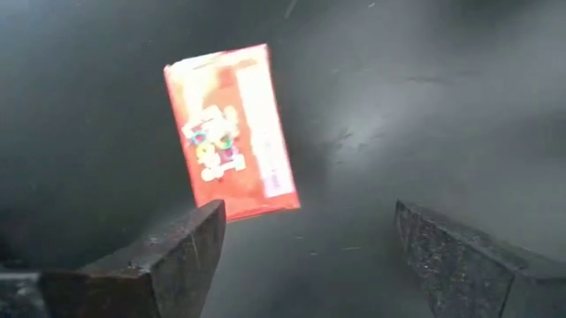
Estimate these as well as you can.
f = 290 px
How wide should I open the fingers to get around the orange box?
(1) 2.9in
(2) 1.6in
2
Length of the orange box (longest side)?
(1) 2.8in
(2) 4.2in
1
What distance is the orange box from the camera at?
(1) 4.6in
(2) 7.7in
1
